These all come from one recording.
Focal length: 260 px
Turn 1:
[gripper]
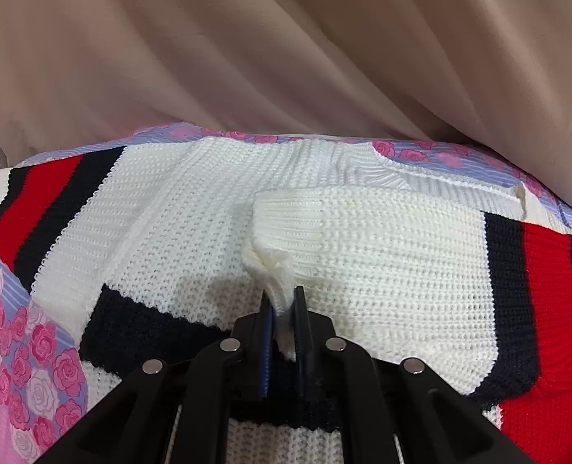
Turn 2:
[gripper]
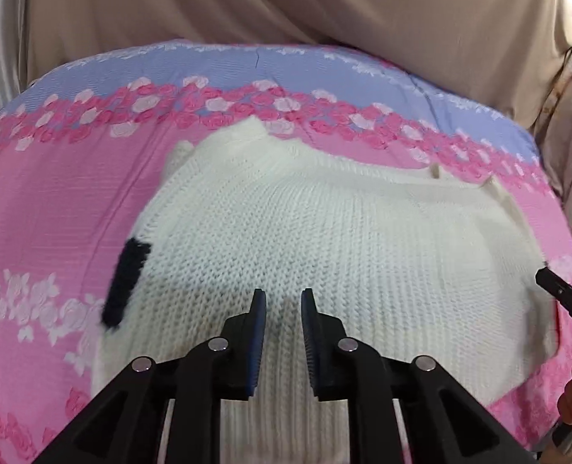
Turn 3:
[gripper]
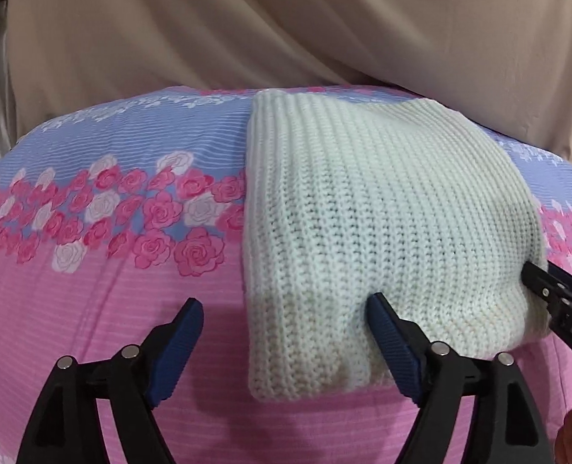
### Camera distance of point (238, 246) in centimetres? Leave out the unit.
17.0

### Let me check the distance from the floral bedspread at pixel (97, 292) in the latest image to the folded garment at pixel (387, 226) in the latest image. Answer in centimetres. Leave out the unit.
17.8

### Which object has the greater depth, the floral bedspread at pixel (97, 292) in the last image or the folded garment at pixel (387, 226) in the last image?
floral bedspread

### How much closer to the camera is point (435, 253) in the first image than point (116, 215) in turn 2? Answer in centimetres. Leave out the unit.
5.8

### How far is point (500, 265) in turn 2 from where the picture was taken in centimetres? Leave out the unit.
18.2

